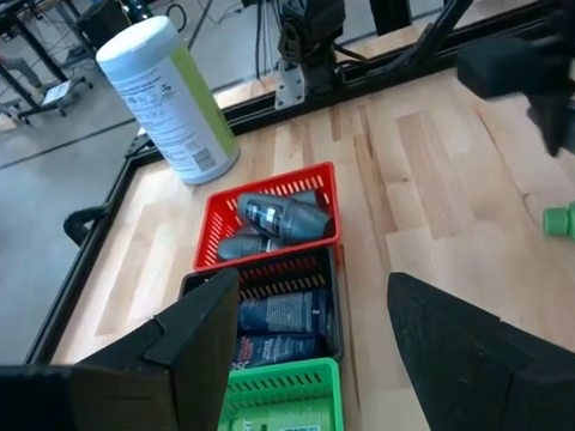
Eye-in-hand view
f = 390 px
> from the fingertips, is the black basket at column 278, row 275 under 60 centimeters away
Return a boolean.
True
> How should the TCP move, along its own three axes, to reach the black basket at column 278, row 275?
Left 1.1 centimeters, then down 12.7 centimeters, then forward 24.4 centimeters
